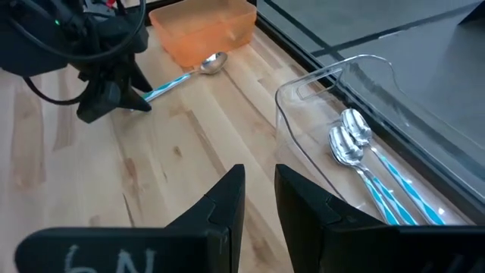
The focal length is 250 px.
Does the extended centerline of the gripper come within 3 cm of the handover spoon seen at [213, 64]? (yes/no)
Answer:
no
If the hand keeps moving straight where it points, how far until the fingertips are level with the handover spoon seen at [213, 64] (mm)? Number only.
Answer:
375
